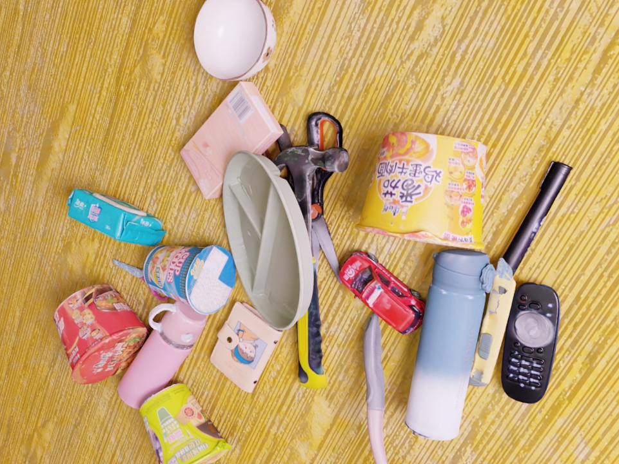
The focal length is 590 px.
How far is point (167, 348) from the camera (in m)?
0.873
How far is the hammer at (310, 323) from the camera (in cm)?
76.2
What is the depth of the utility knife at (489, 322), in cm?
66.7
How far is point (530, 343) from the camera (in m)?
0.638
